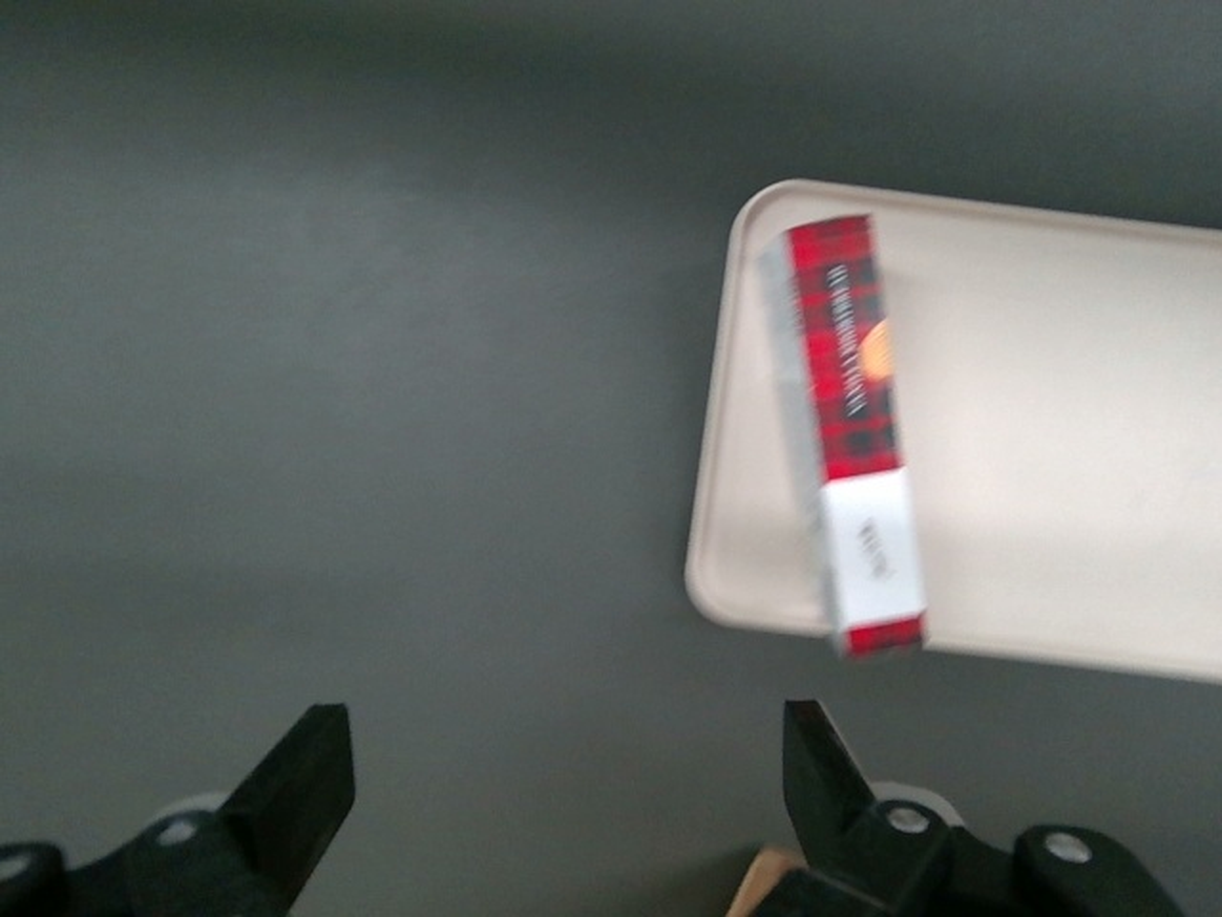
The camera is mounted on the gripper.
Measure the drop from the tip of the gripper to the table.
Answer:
29.8 cm
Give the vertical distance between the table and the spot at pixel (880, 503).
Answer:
4.8 cm
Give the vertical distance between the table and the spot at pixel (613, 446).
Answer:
0.0 cm
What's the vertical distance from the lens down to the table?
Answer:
45.3 cm
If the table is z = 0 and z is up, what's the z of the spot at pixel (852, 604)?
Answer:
4.7 cm
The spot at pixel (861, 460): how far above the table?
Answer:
5.0 cm
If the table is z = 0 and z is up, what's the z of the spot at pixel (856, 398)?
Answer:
5.3 cm
